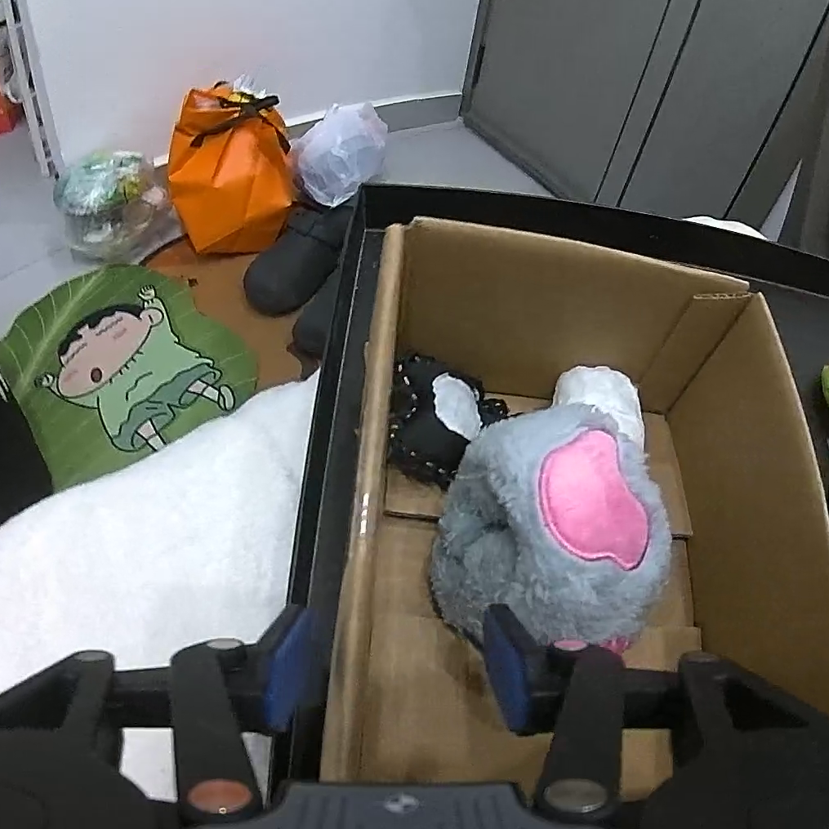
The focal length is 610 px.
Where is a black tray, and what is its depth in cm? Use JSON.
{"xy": [652, 223], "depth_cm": 33.0}
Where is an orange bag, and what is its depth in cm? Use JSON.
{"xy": [231, 166], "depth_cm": 84.6}
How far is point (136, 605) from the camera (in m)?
0.227
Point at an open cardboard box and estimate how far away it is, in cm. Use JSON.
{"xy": [758, 435], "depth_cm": 20.9}
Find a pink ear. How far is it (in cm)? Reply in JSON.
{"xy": [562, 533], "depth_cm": 17.6}
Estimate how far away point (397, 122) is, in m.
1.227
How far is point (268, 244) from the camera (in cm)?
96.4
